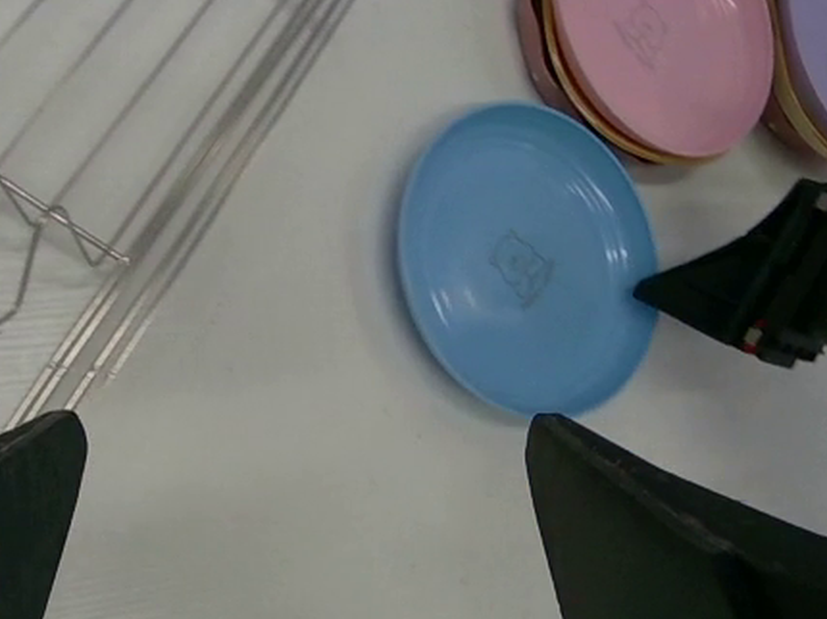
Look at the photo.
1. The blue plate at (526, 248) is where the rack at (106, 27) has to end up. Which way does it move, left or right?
right
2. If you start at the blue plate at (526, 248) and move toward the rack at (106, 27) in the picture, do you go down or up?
up
